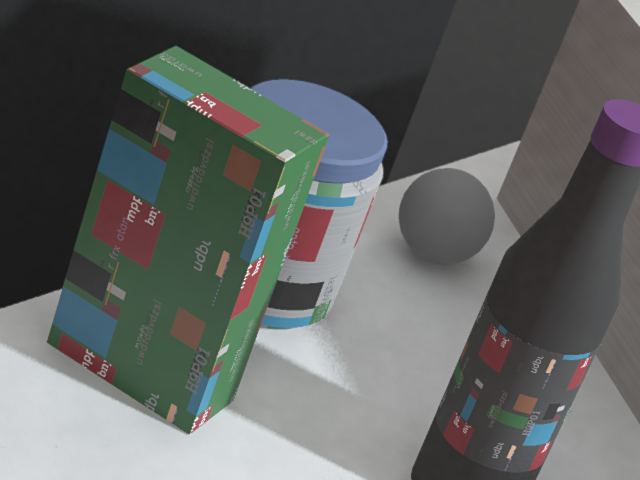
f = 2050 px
distance camera to the surface at 342,228 (cm): 109
the surface at 342,228 to the ball near 446,216 straight line (cm): 12
closer to camera (the box near 184,236 vs the ball near 446,216): box
the bottle near 540,321 depth from viewpoint (cm): 97
camera depth of the surface at 229,458 (cm): 102
the surface at 334,410 depth from viewpoint (cm): 108
Euclidean distance the surface at 20,162 to the bottle near 540,321 (cm): 71
viewer distance to the surface at 201,434 (cm): 103
